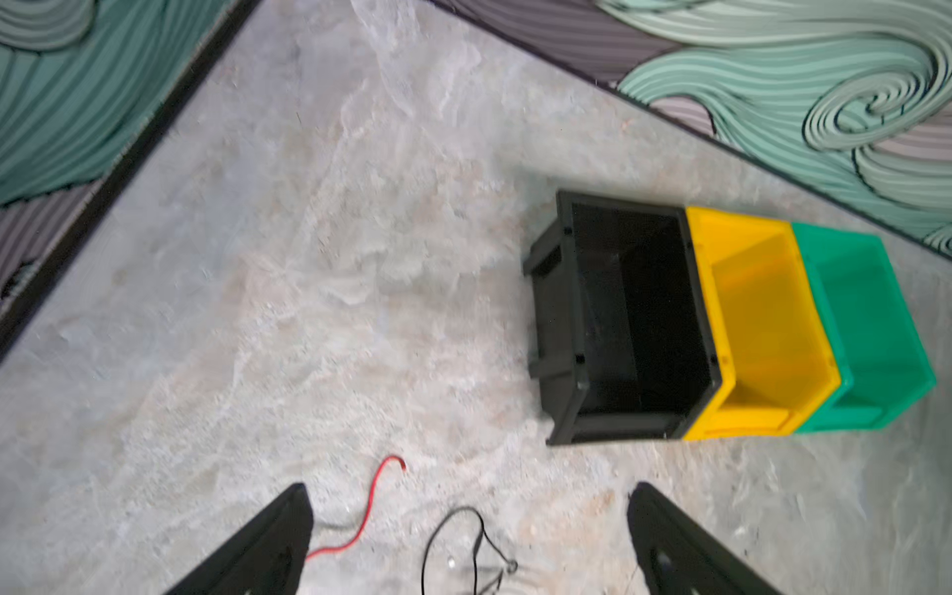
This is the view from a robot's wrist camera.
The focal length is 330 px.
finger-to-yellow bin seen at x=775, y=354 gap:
35.9 centimeters.
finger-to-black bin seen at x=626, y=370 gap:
26.8 centimeters.
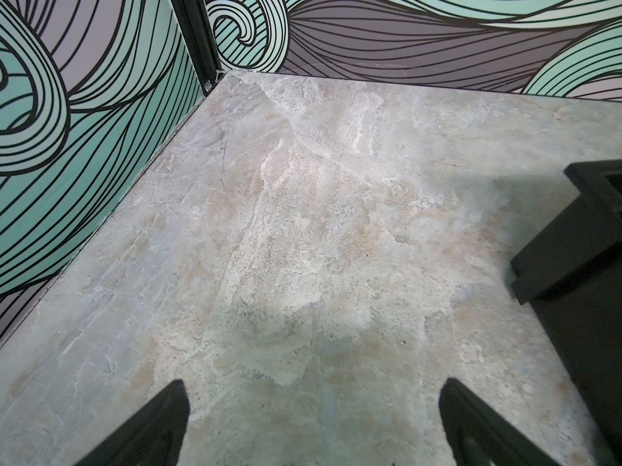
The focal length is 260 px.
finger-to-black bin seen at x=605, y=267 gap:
15.0 centimeters.
